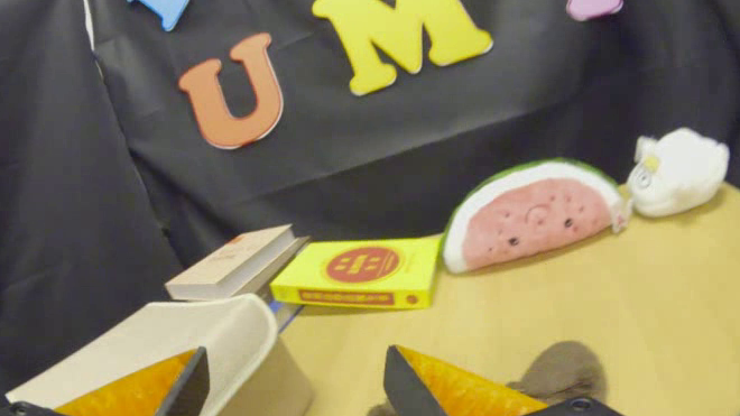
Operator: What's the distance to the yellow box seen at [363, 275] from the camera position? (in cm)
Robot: 56.5
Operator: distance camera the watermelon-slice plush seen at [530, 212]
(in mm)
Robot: 499
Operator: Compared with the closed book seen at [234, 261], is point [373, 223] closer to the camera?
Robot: No.
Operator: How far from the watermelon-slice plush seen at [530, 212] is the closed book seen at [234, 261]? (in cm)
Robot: 51.9
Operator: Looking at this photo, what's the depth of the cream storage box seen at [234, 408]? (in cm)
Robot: 23.9
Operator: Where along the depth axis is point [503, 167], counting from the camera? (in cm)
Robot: 79.9
